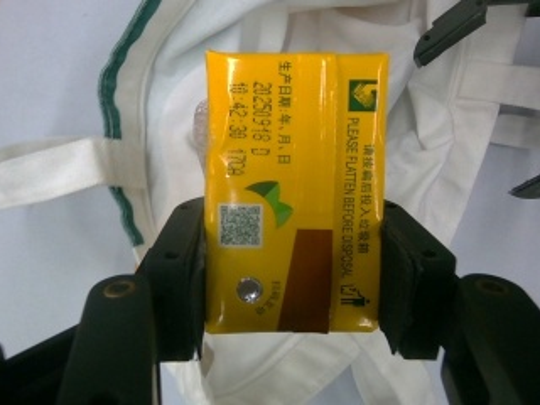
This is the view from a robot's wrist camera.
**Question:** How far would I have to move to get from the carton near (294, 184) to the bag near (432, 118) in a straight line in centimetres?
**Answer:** 19.7 cm

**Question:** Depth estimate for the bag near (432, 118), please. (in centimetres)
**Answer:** 24.7 cm

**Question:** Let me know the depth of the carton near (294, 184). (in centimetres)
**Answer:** 8.6 cm

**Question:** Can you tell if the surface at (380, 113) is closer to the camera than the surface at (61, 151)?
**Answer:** yes

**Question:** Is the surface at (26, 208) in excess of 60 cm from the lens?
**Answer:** no

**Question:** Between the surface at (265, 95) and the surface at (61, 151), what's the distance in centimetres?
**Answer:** 12.8 cm

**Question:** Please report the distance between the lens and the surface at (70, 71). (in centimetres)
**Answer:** 27.6 cm

